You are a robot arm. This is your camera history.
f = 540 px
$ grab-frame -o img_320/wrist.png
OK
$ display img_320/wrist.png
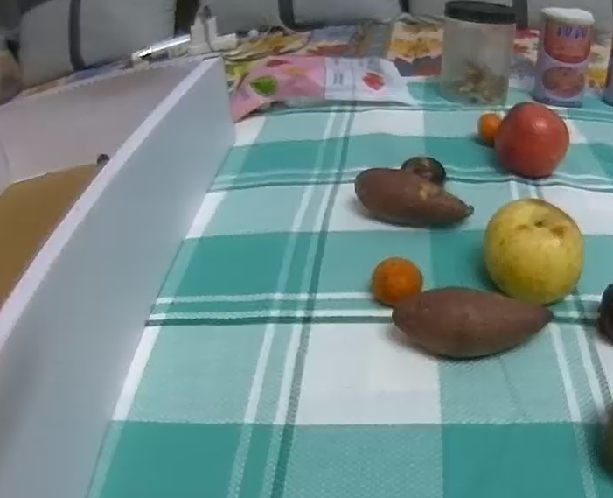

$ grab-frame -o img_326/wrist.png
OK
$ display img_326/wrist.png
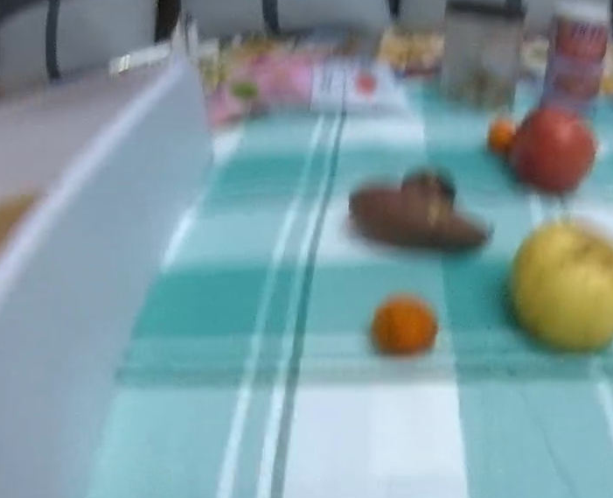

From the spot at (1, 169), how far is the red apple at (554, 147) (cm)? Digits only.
49.1
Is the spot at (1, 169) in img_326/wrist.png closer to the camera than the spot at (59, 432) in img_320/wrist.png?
no
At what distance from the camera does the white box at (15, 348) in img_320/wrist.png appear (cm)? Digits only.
21.3
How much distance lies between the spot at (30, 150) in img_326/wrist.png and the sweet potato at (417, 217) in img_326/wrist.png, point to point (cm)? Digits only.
36.9
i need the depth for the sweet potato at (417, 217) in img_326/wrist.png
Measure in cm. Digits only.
31.7
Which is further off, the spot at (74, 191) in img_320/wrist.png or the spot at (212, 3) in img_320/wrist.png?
spot at (212, 3) in img_320/wrist.png
